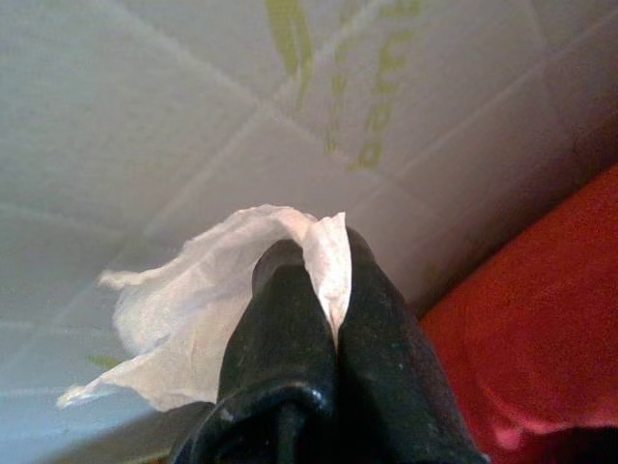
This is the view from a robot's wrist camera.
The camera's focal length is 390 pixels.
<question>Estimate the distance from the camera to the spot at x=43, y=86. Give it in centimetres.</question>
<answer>13.6 cm</answer>
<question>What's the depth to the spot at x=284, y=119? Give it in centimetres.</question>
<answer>18.0 cm</answer>
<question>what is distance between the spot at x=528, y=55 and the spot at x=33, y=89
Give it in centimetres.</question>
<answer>22.3 cm</answer>
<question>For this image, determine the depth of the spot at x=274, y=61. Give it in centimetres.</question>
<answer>15.6 cm</answer>
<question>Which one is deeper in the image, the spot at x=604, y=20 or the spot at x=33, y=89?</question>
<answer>the spot at x=604, y=20</answer>
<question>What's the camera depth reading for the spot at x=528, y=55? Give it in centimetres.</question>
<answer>19.7 cm</answer>
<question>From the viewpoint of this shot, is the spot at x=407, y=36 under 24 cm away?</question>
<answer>yes</answer>
